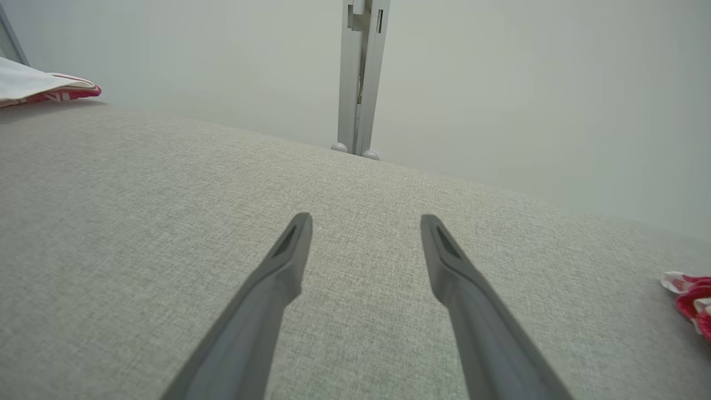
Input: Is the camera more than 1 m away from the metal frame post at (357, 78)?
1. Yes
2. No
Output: 2
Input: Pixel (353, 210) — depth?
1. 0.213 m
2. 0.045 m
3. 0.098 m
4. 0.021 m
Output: 1
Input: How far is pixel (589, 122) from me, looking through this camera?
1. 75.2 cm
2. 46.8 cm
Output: 2
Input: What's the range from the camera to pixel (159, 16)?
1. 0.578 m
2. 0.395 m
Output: 1
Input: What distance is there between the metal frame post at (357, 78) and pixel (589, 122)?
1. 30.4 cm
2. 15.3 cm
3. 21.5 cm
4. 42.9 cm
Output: 4
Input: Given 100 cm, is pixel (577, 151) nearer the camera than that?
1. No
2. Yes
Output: 2
